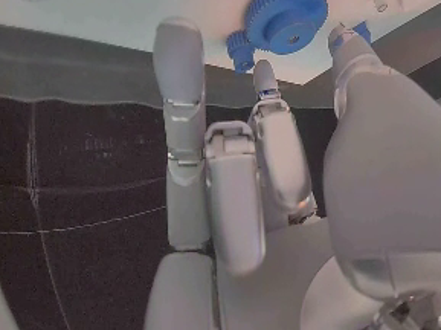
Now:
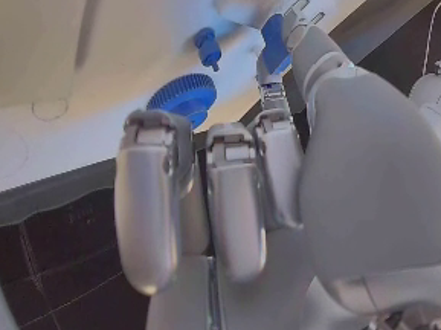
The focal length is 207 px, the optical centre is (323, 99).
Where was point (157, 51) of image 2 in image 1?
out of view
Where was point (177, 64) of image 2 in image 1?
out of view
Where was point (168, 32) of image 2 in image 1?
out of view
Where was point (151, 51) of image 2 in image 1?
out of view
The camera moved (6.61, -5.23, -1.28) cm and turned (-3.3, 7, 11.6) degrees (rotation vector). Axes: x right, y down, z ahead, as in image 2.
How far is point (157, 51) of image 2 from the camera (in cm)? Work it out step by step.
Match in image 1: out of view, so can't triangulate
Depth by eye ≈ 9.7 cm
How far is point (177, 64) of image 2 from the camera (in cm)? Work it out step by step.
Match in image 1: out of view, so can't triangulate
Depth by eye ≈ 11.9 cm
